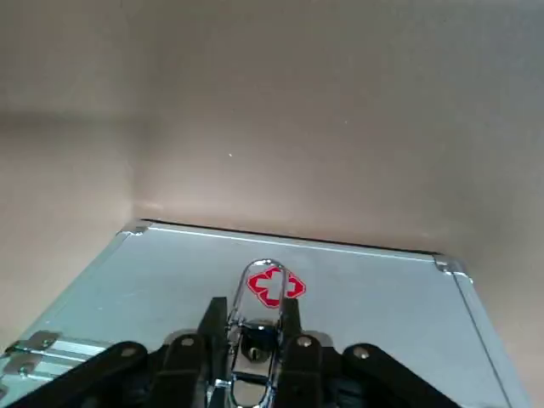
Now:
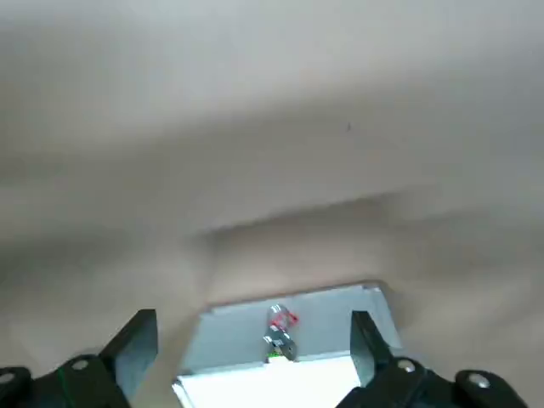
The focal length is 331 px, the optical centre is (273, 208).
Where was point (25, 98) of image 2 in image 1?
out of view
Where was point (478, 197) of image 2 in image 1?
out of view
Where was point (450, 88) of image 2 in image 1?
out of view
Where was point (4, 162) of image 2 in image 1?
out of view
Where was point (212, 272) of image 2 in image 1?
[154, 129]
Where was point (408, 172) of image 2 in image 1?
out of view
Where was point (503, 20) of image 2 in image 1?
out of view
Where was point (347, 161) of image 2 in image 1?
out of view
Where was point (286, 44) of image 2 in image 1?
out of view
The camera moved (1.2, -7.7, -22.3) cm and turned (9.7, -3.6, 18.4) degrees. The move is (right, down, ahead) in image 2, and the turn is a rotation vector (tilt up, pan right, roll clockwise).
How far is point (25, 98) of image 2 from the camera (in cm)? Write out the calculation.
In image 1: out of view, so can't triangulate
Depth ≈ 37.0 cm
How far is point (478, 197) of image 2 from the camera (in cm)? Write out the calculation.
In image 1: out of view, so can't triangulate
Depth ≈ 38.5 cm
